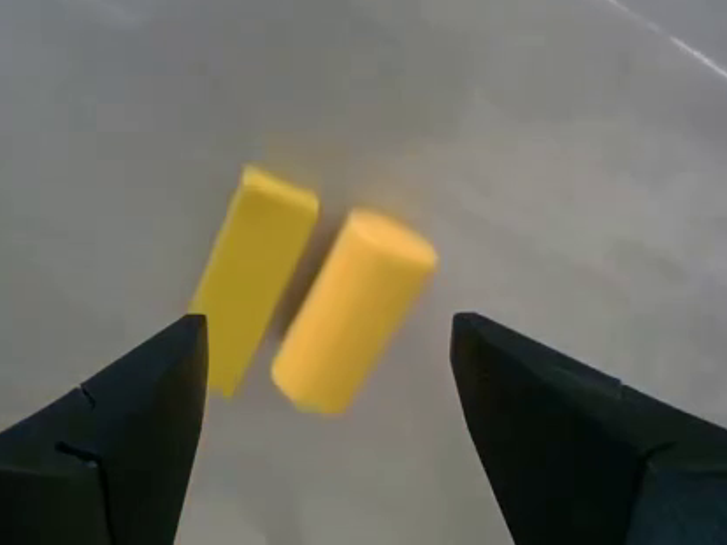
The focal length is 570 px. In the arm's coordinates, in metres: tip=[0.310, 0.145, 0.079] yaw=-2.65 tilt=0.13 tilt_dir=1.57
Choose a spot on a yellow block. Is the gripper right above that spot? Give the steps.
Yellow block: pixel (381, 262)
Where the gripper would land: (339, 184)
Offset right in the image ≈ 0.013 m
Offset up in the image ≈ -0.012 m
Image right, in the arm's axes = (cos(yaw), sin(yaw)) = (cos(-2.65), sin(-2.65)) = (-0.882, -0.472)
Image up, in the arm's axes = (-sin(yaw), cos(yaw)) = (0.472, -0.882)
Move = offset right × image right + offset up × image up = 0.013 × (-0.882, -0.472) + (-0.012) × (0.472, -0.882) = (-0.017, 0.004) m
Goal = tip + move = (0.310, 0.145) + (-0.017, 0.004) = (0.293, 0.149) m
Length of the move = √((-0.017)² + 0.004²) = 0.017 m
Lined up (within 0.02 m)? 0.017 < 0.02, so yes
